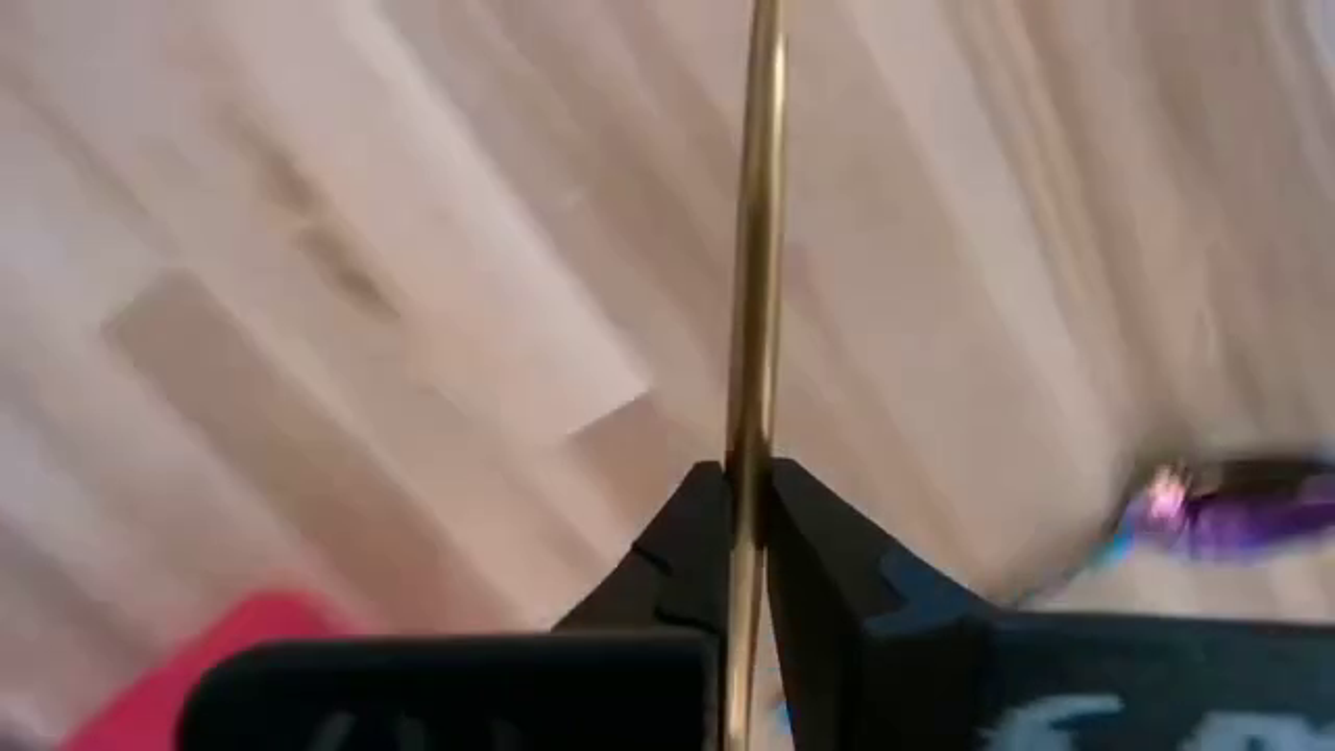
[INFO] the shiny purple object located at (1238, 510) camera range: 7.3 inches
